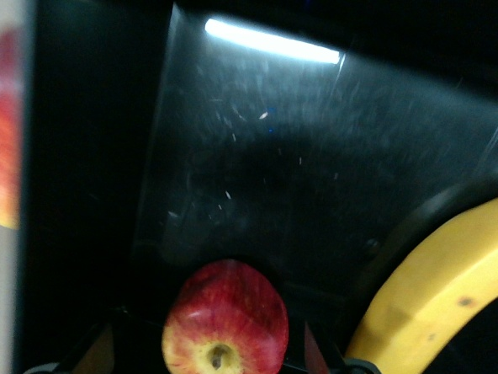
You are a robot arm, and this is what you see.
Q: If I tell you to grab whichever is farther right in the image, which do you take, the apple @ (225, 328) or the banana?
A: the banana
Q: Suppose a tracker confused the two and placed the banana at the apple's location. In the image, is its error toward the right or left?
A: left
